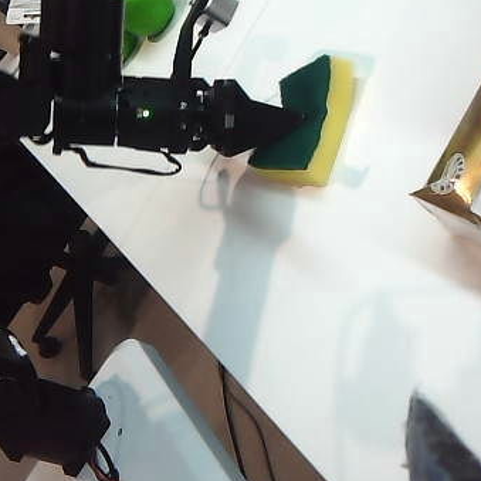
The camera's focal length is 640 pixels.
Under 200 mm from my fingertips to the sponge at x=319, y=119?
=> no
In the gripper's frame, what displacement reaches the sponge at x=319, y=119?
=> 53 mm right, 161 mm down, 387 mm forward
